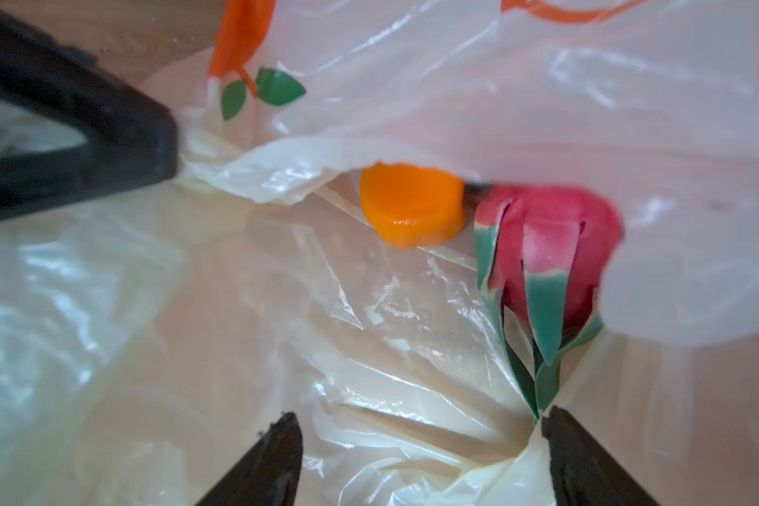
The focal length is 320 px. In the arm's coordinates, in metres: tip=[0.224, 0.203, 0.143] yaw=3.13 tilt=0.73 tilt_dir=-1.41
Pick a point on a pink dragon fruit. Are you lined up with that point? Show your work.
Pink dragon fruit: at (547, 246)
Where the gripper would land, going straight down: (451, 373)
Gap right in the picture ≈ 0.051 m
Gap up in the picture ≈ 0.062 m
Picture right, in the arm's axes = (cos(yaw), sin(yaw)) = (cos(3.13), sin(3.13)) = (-1.000, 0.012)
Picture up, in the arm's axes = (-sin(yaw), cos(yaw)) = (-0.012, -1.000)
Move = gap right × picture right + gap up × picture up = 0.051 × (-1.000, 0.012) + 0.062 × (-0.012, -1.000) = (-0.052, -0.061) m
Target = tip + move = (0.224, 0.203) + (-0.052, -0.061) = (0.172, 0.142) m
Distance to move = √((-0.052)² + (-0.061)²) = 0.080 m
Lined up (within 0.02 m)? 0.080 ≥ 0.02, so no
